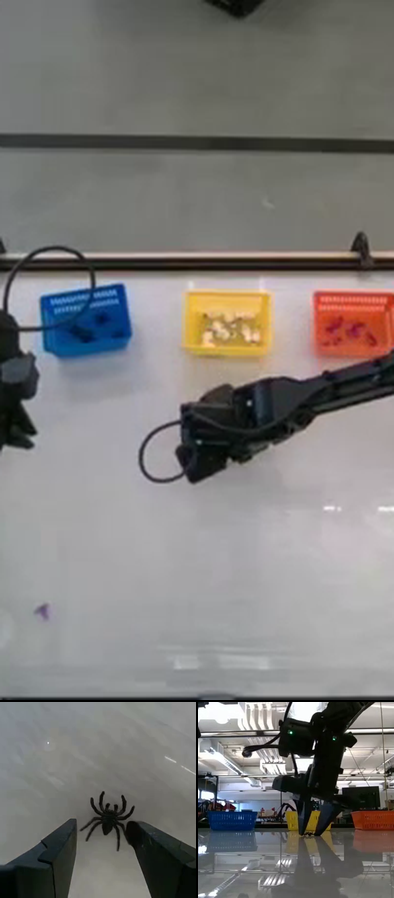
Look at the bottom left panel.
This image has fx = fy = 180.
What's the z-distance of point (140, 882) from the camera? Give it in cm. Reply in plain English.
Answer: Point (140, 882) has a depth from the camera of 11.1 centimeters.
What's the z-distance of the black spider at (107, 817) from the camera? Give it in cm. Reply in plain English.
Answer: The black spider at (107, 817) has a depth from the camera of 10.8 centimeters.
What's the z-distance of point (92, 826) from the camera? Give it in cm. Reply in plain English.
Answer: Point (92, 826) has a depth from the camera of 11.0 centimeters.
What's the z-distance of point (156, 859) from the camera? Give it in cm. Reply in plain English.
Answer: Point (156, 859) has a depth from the camera of 7.9 centimeters.
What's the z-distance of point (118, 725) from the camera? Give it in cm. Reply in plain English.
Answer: Point (118, 725) has a depth from the camera of 9.9 centimeters.
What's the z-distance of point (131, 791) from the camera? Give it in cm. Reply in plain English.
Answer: Point (131, 791) has a depth from the camera of 10.3 centimeters.
